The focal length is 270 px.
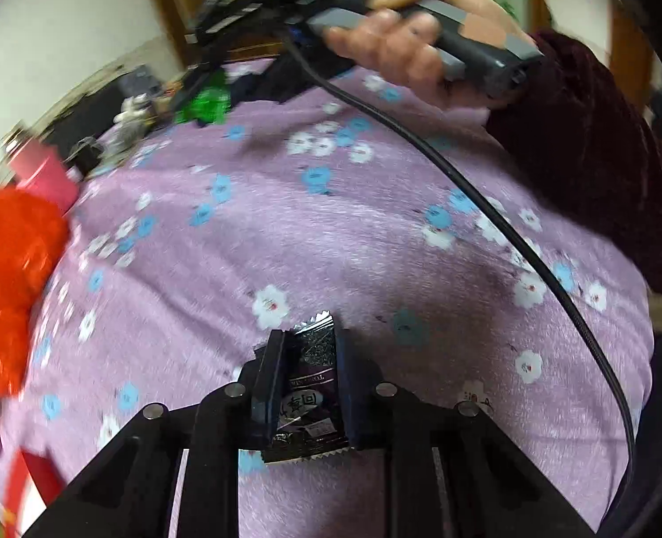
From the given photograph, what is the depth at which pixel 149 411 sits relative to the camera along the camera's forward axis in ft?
0.20

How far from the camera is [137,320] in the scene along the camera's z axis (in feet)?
0.48

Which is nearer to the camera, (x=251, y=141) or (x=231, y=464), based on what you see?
(x=231, y=464)

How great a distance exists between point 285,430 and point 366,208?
5.19 inches

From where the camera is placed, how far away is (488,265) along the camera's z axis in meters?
0.14

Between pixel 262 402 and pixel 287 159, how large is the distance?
0.621 feet

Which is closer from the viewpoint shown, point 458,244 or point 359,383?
point 359,383

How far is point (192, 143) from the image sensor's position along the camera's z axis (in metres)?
0.26

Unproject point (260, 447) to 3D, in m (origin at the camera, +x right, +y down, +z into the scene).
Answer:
(-0.019, 0.051, 0.065)

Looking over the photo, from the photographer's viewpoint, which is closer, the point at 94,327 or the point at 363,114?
the point at 94,327

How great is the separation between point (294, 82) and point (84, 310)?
0.25m

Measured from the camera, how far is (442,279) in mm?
135

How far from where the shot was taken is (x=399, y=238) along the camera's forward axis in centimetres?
15.3

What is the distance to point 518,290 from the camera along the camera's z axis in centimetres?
12.4

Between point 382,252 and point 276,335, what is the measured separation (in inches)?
2.93

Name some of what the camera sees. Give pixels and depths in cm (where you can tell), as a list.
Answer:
- black cable (477,197)
- dark purple snack packet (309,388): 10.0 cm
- purple flowered tablecloth (278,224): 17.1 cm

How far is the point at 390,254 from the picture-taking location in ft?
0.49

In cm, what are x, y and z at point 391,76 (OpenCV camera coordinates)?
(3.4, -10.0, 11.5)
